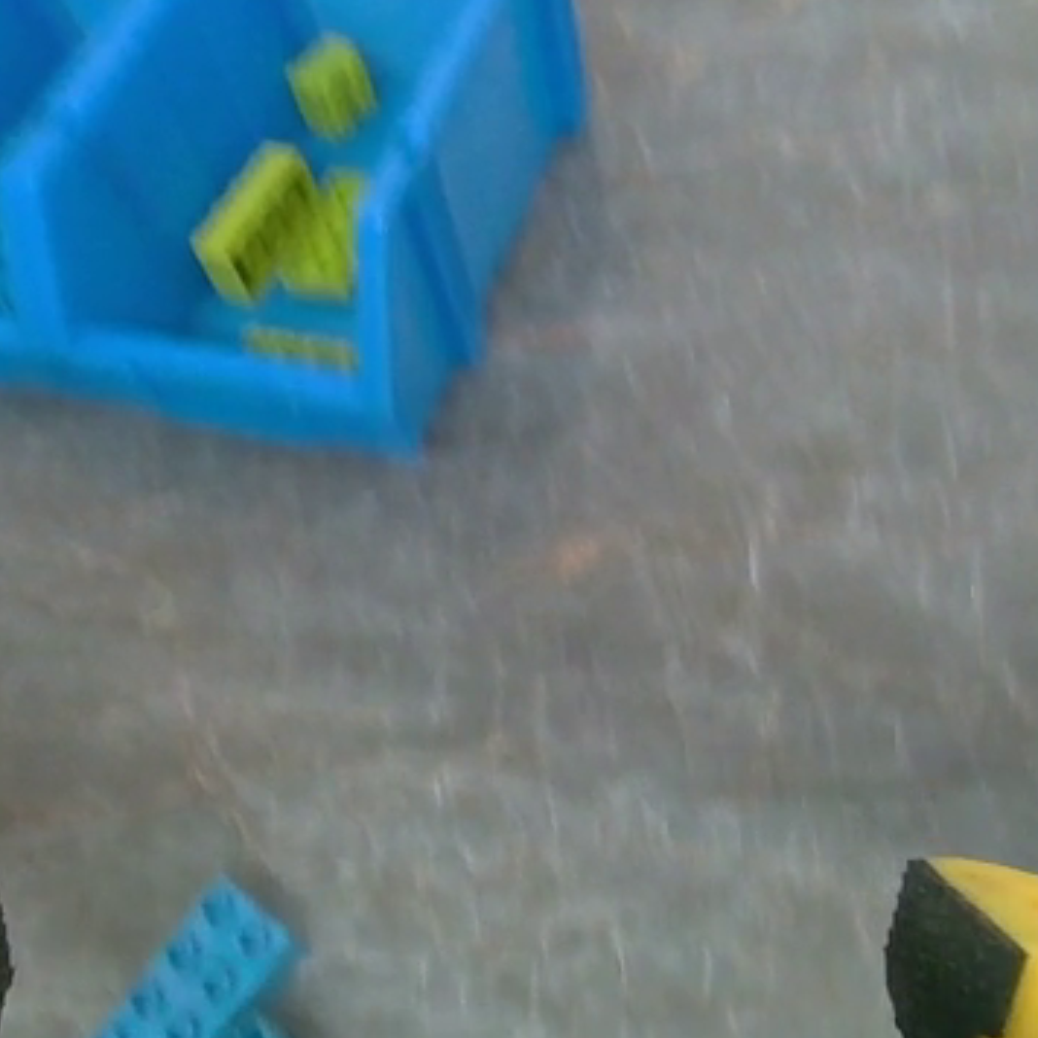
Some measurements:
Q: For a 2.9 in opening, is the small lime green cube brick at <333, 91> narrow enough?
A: Yes
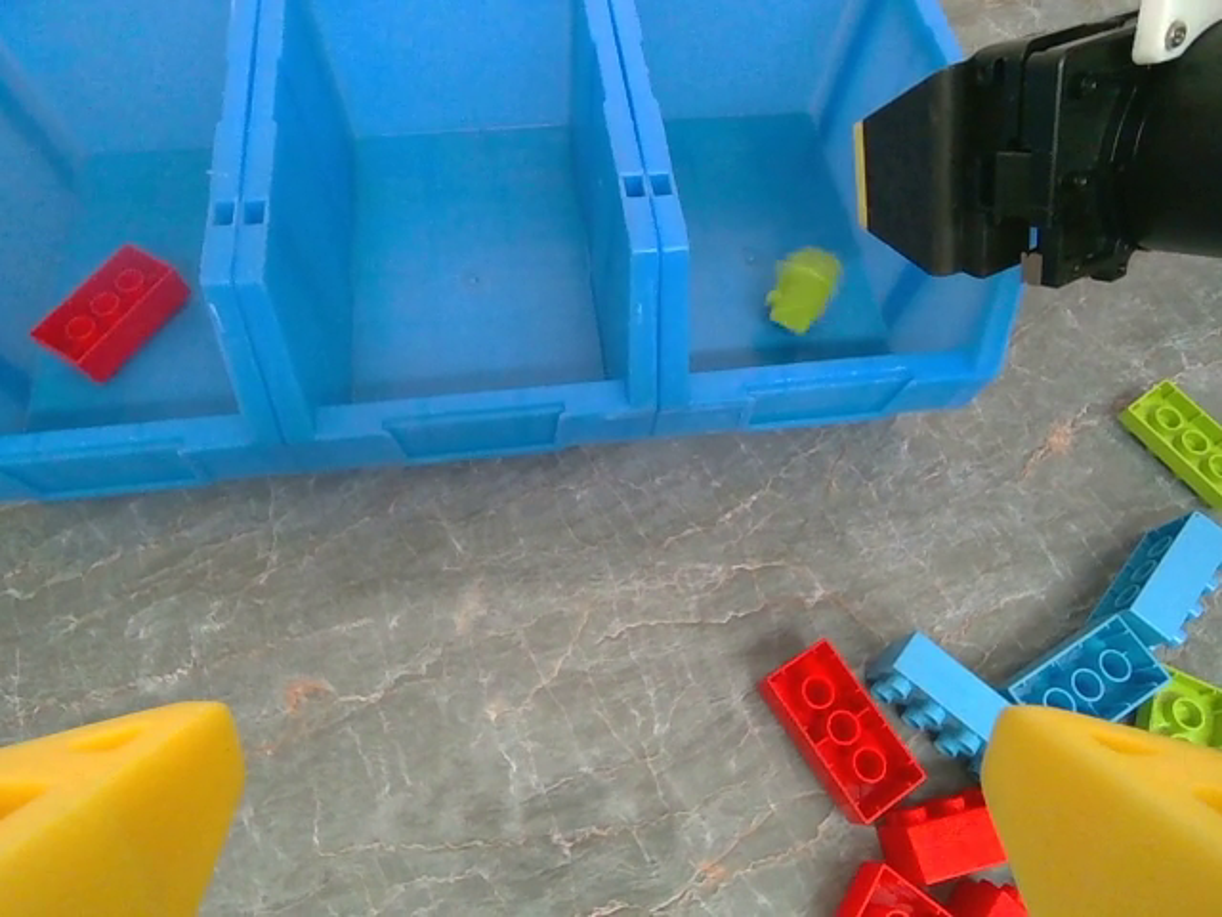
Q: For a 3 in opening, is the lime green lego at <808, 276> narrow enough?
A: Yes
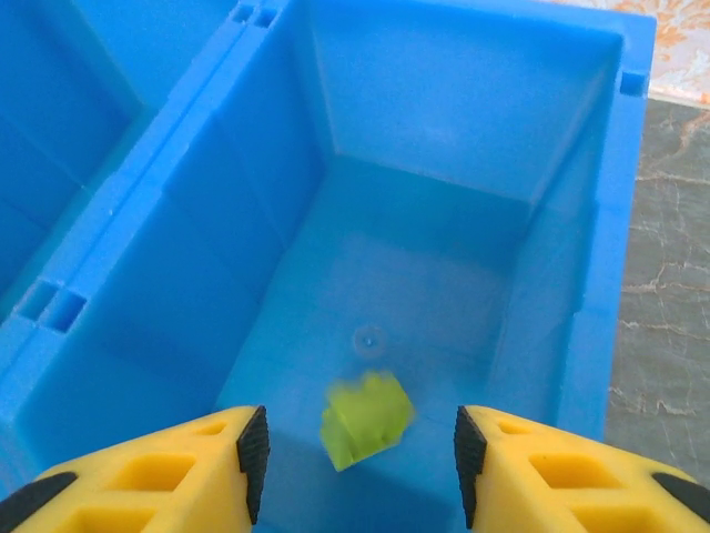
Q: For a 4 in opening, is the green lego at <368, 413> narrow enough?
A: Yes
